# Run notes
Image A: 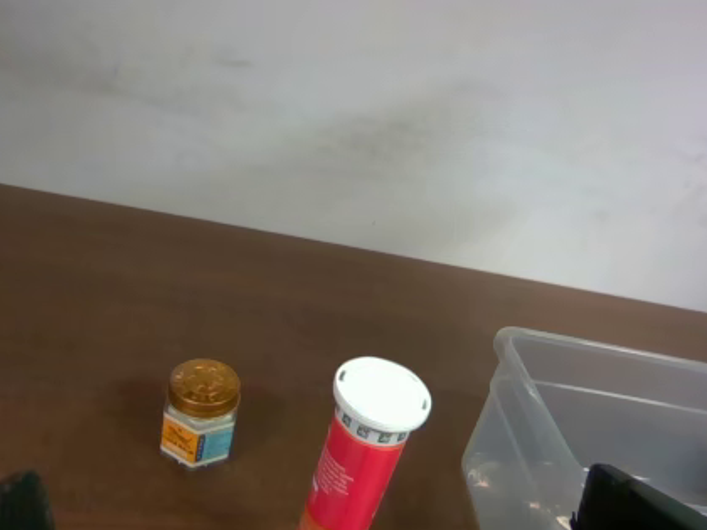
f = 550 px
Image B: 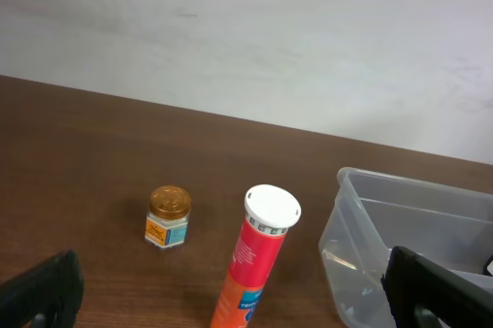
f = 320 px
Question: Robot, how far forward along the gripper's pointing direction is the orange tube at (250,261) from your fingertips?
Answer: 3 inches.

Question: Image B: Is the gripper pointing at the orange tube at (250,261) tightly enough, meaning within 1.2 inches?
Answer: No.

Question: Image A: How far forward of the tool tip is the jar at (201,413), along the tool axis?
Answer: 7 inches.

